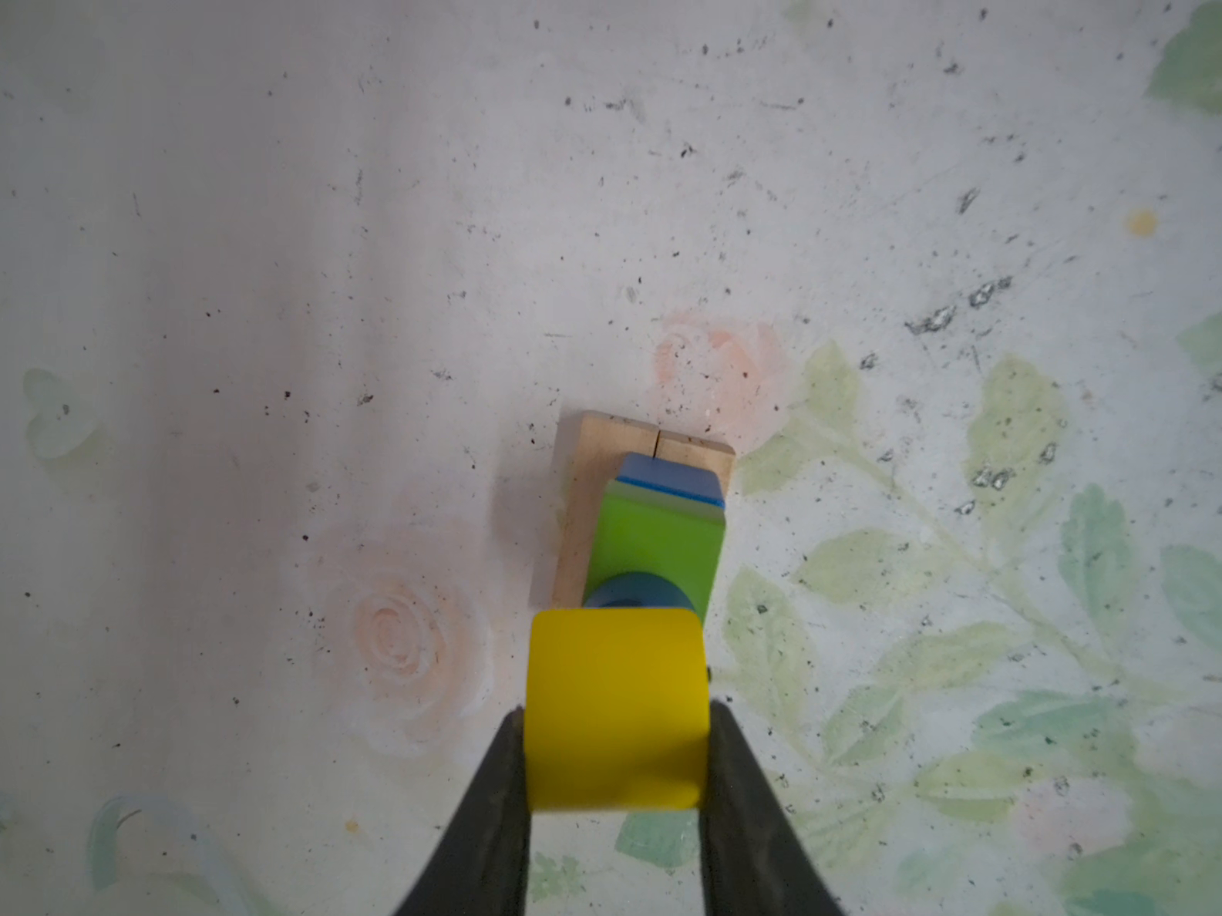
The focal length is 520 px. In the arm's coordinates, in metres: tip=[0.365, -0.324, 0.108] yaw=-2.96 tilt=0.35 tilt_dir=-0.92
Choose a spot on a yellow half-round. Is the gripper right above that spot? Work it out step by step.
Yellow half-round: pixel (617, 710)
Going straight down, the gripper lands at: (612, 746)
Offset right in the image ≈ 0.002 m
Offset up in the image ≈ 0.014 m
Image right, in the arm's axes = (cos(yaw), sin(yaw)) = (cos(-2.96), sin(-2.96)) = (-0.984, -0.181)
Image up, in the arm's axes = (-sin(yaw), cos(yaw)) = (0.181, -0.984)
Move = offset right × image right + offset up × image up = 0.002 × (-0.984, -0.181) + 0.014 × (0.181, -0.984) = (0.001, -0.014) m
New position = tip + move = (0.365, -0.324) + (0.001, -0.014) = (0.366, -0.338) m
Distance to move = √(0.001² + (-0.014)²) = 0.014 m
Lined up (within 0.02 m)? 0.014 < 0.02, so yes
